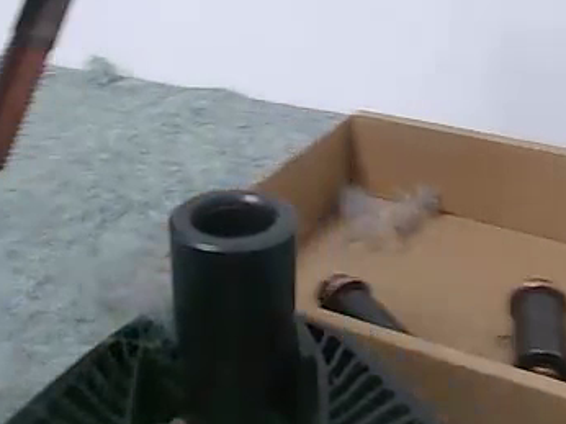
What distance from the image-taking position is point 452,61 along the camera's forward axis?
428 mm

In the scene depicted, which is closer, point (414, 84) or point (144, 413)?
point (144, 413)

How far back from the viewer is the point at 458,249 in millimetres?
311

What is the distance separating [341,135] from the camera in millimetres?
333

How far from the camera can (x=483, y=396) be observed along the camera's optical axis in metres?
0.185

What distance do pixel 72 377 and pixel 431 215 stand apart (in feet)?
0.824

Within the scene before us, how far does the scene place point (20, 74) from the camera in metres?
0.150

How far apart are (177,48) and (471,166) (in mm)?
269

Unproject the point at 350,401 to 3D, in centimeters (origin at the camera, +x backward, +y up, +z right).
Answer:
(-10.2, -2.6, 0.9)

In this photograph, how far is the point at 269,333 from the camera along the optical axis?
11.0cm

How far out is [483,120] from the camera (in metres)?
0.435

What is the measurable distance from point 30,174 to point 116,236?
0.293ft

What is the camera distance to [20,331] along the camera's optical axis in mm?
272

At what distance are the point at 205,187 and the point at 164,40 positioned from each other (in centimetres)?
18.3

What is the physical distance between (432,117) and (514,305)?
21.7 centimetres

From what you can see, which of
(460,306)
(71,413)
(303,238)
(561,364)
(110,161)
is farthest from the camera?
(110,161)

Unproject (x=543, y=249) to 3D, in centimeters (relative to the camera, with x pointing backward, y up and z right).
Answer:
(-31.0, -1.6, 10.9)

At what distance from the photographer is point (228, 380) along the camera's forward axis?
11.1cm

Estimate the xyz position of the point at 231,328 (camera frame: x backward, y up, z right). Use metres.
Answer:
(-0.107, -0.017, -0.007)

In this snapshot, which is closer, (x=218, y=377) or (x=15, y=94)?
(x=218, y=377)

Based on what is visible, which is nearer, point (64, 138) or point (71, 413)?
point (71, 413)

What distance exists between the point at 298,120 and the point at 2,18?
280 millimetres

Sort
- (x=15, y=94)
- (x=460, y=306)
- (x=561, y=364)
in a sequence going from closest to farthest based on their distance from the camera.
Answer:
1. (x=15, y=94)
2. (x=561, y=364)
3. (x=460, y=306)
